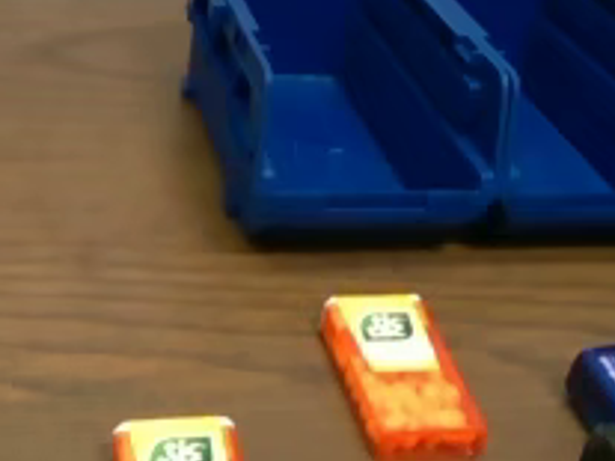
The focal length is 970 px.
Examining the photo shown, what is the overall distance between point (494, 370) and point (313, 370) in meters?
0.07

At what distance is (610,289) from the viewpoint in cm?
43.2

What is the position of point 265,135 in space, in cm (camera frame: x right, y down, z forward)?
(-1.7, -3.6, 37.4)

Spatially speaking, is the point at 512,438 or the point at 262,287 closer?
the point at 512,438

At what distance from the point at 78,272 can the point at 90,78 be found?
0.16 metres

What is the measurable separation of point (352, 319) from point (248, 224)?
0.197 feet

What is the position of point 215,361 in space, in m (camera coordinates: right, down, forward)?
(-0.034, 0.046, 0.352)

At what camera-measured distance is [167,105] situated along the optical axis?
1.611 feet

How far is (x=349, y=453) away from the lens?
0.33 meters

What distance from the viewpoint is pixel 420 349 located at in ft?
1.17

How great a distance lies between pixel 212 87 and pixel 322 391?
0.526 feet

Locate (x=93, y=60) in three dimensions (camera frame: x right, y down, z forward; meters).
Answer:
(-0.117, -0.093, 0.517)

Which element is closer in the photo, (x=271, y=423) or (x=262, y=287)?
(x=271, y=423)

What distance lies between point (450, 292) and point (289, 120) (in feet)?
0.43

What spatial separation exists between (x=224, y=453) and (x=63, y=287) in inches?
4.02

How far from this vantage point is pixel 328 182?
454mm

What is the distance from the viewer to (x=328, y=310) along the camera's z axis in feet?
1.20

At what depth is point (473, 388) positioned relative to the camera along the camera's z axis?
36.8 centimetres

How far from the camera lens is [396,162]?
47.0cm

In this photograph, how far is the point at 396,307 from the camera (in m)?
0.37
